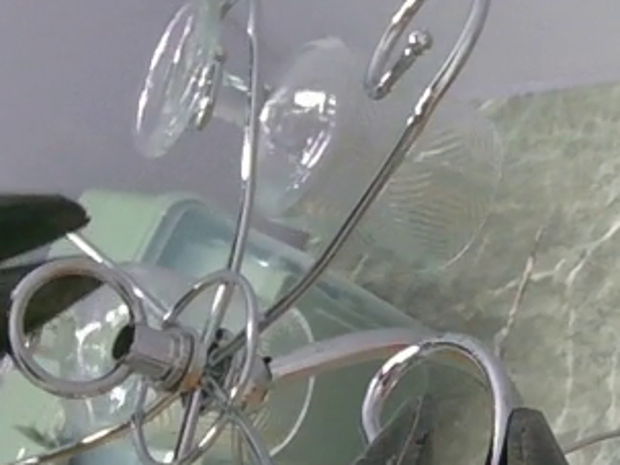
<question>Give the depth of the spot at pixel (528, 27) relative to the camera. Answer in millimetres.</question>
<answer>631 millimetres.</answer>
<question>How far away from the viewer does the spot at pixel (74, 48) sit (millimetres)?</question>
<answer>766 millimetres.</answer>
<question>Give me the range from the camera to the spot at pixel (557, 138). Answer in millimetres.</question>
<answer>652 millimetres.</answer>
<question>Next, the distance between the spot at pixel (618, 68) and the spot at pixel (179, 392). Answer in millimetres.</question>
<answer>481 millimetres.</answer>
